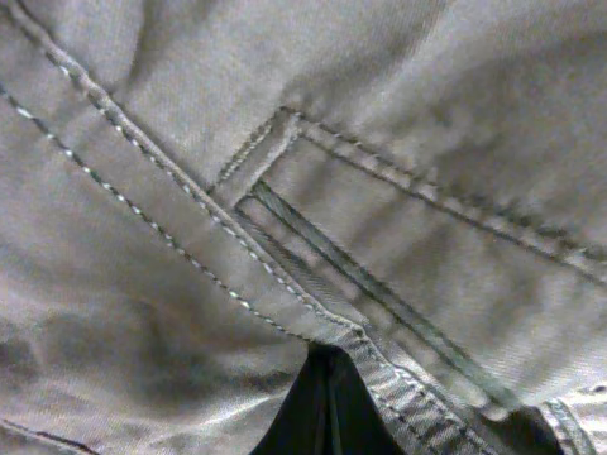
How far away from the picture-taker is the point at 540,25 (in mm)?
61

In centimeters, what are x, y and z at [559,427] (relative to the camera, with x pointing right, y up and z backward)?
(5.8, -4.6, -8.9)

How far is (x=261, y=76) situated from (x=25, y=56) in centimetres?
4.1

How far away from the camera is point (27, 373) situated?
0.319ft

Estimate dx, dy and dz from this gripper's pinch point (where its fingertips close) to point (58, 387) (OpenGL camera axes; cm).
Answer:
(-6.2, -0.3, -0.2)

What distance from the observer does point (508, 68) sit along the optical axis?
0.213 ft

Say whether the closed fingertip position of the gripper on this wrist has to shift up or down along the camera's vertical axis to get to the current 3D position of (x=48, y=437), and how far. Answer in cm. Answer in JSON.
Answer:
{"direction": "down", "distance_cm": 1.8}

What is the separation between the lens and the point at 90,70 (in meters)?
0.074

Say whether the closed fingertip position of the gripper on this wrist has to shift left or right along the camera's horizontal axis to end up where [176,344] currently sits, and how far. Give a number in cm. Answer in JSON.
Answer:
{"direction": "left", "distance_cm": 3.5}

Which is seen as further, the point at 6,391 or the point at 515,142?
the point at 6,391

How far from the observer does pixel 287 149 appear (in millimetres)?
76

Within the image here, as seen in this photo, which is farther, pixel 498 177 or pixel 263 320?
pixel 263 320

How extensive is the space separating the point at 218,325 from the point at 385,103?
0.059m

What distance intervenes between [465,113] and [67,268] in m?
0.085

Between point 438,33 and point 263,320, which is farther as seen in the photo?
point 263,320

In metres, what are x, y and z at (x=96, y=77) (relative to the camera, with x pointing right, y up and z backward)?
(-0.036, 0.026, -0.075)

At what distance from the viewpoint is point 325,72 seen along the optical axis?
0.070 metres

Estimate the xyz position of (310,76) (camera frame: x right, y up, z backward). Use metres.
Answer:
(0.001, 0.026, -0.071)

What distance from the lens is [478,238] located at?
0.241 ft

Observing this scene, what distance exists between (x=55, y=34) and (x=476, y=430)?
0.392 ft

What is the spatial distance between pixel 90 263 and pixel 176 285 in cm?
1.8

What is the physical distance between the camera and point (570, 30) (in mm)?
60

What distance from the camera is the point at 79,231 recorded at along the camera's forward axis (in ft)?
0.282

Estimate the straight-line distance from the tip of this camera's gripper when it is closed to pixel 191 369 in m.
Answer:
0.032
